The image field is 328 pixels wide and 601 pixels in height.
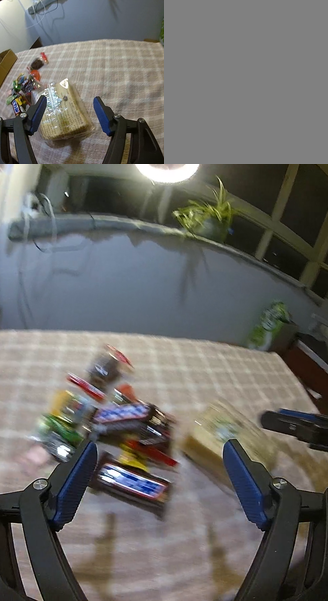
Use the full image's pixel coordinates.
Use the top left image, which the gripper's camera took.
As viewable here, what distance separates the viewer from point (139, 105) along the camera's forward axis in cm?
14.3

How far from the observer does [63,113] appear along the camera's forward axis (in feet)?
0.453

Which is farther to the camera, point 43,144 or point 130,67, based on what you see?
point 130,67

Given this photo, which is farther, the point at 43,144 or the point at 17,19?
the point at 17,19

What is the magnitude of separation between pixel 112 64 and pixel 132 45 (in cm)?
10.1

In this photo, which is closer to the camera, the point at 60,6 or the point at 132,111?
the point at 132,111

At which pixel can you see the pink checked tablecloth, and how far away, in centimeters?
[112,72], 19.8 centimeters

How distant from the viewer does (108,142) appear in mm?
124

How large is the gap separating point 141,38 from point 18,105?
2.823 ft

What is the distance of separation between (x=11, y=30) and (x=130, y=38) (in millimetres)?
939

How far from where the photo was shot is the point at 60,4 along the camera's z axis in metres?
0.462

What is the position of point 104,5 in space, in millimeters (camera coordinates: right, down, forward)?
(172, -499, 433)

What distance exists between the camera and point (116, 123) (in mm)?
74

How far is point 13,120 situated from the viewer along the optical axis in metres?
0.059

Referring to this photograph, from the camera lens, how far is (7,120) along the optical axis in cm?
5.7

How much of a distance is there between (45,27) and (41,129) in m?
0.815

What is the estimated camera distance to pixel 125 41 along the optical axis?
0.242 meters

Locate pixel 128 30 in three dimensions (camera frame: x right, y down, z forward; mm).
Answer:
(373, -381, 547)
